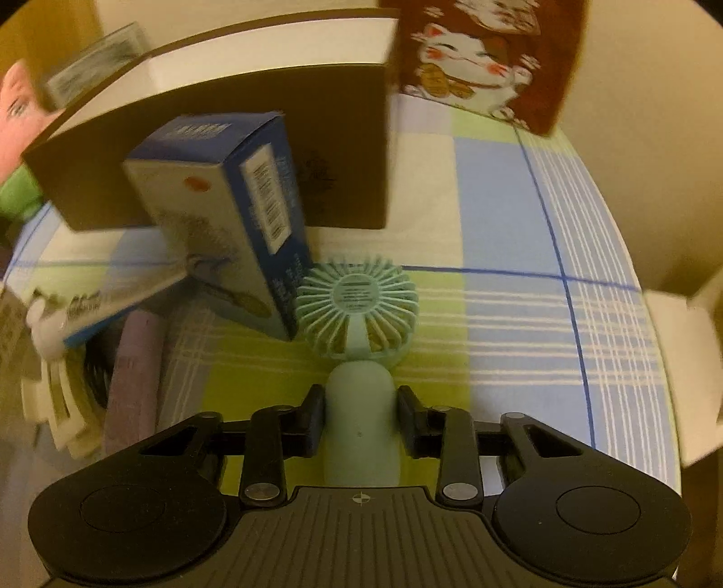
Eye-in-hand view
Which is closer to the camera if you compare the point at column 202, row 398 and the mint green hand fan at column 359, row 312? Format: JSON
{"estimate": "mint green hand fan at column 359, row 312"}
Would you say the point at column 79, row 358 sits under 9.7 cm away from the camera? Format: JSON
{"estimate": false}
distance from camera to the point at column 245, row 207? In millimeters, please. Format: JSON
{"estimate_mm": 114}
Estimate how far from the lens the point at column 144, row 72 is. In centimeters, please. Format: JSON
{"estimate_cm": 30}
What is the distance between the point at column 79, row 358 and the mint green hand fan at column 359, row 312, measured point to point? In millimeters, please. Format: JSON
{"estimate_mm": 191}
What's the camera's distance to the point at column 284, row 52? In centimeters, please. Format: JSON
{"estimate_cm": 31}
